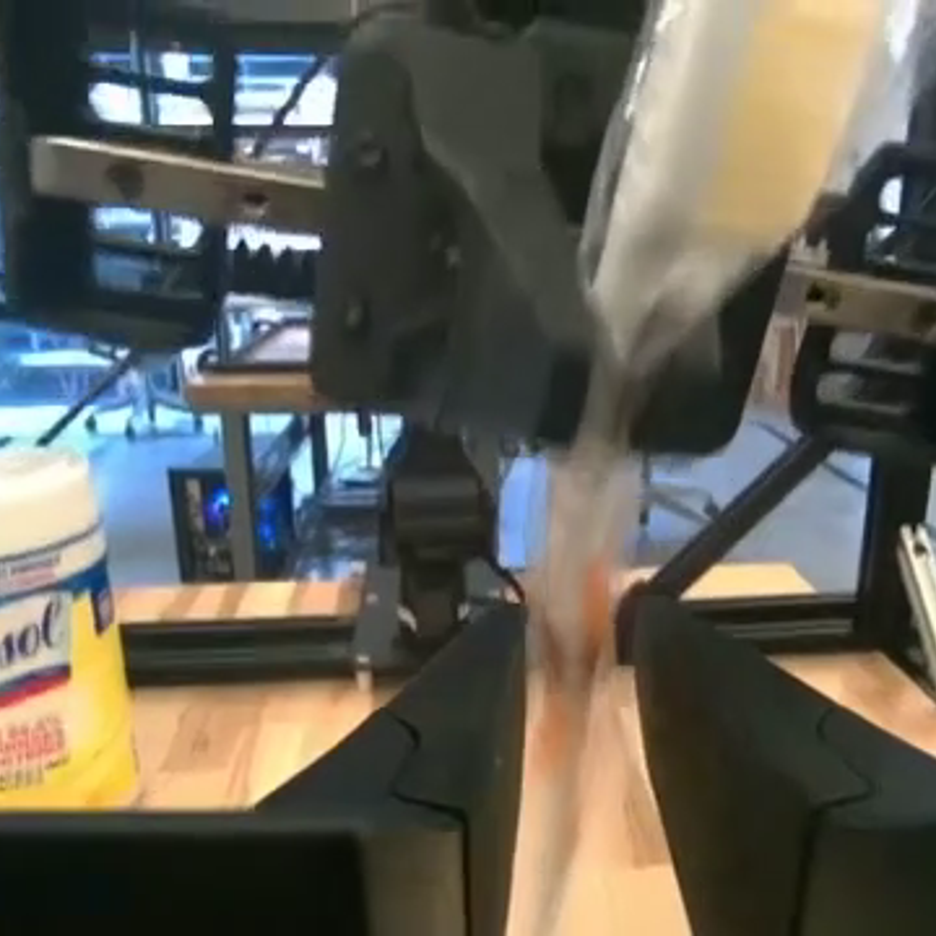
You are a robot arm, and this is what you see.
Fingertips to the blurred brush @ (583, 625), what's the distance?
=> 0.8 centimeters
